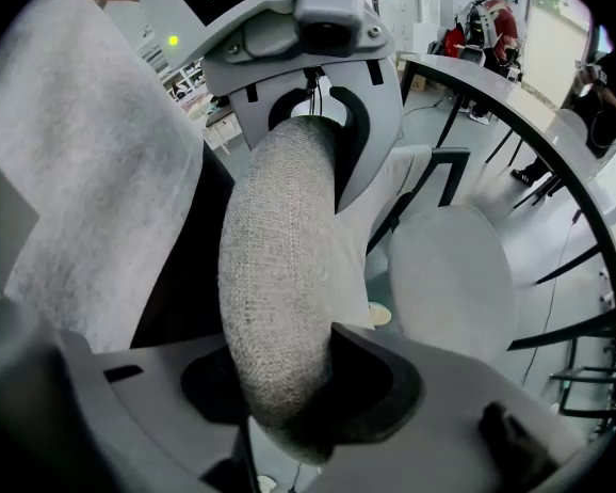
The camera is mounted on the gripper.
foreground pick, the spot at pixel <293, 159> vs the spot at pixel <233, 301>:
The spot at pixel <233, 301>.
measured depth of the spot at pixel <254, 237>:
7.4 centimeters.
depth of the spot at pixel <272, 256>:
7.4 centimeters.
sensor-to-spot at pixel <286, 183> distance:
8.8 centimeters.
depth of the spot at pixel <293, 244>:
8.0 centimeters.
the spot at pixel <383, 125> depth value:
7.9 centimeters.
